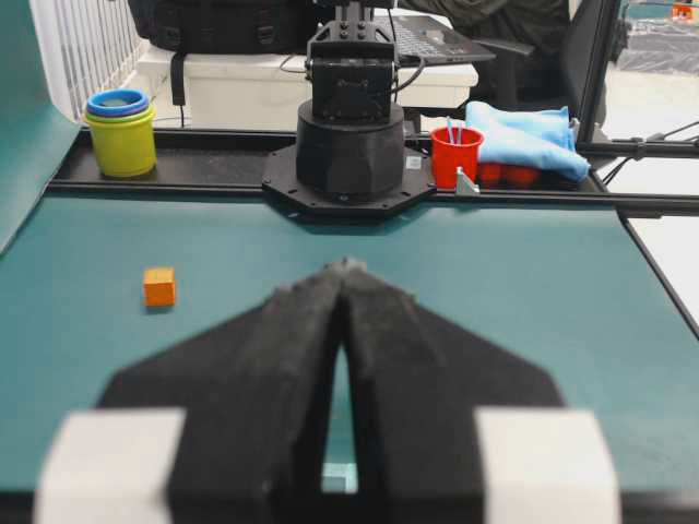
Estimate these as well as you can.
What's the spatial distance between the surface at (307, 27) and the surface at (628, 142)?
24.5 inches
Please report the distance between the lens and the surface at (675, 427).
20.2 inches
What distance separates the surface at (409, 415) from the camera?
2.5 inches
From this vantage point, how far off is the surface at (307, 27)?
50.8 inches
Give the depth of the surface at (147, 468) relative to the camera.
2.2 inches
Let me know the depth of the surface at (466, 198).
31.5 inches
